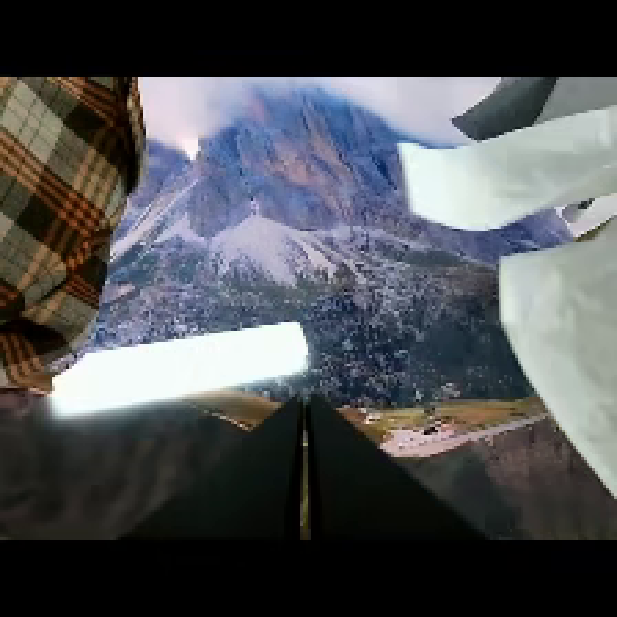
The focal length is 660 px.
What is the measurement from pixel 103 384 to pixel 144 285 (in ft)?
0.41

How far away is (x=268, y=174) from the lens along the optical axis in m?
0.85

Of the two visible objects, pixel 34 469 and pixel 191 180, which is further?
pixel 191 180

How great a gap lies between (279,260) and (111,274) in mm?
202

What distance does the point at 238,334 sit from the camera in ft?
2.42

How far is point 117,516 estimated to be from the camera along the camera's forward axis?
0.59 m

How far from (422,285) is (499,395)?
173mm

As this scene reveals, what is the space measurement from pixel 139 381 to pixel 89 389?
49 mm

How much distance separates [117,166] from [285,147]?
318 millimetres

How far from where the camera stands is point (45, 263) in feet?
1.83

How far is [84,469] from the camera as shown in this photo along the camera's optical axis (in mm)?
599

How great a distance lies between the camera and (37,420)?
0.61 metres

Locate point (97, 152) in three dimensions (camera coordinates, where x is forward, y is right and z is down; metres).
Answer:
(0.593, -0.171, -0.149)

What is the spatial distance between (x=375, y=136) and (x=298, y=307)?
1.051ft

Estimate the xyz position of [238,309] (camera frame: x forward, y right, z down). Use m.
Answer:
(0.750, -0.057, -0.010)

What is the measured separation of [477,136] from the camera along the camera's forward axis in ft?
3.30

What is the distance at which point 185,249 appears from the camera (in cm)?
75.4

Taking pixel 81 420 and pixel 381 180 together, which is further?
pixel 381 180

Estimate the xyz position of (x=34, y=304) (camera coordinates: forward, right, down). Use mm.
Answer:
(558, -214, -12)

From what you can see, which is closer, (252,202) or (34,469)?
(34,469)

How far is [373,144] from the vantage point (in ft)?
3.10
